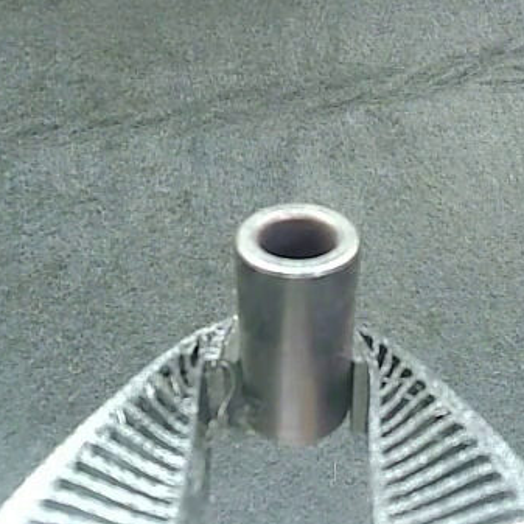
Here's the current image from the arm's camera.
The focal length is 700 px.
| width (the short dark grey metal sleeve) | 2 centimetres |
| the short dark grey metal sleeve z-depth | 11 centimetres |
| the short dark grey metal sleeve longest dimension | 4 centimetres |
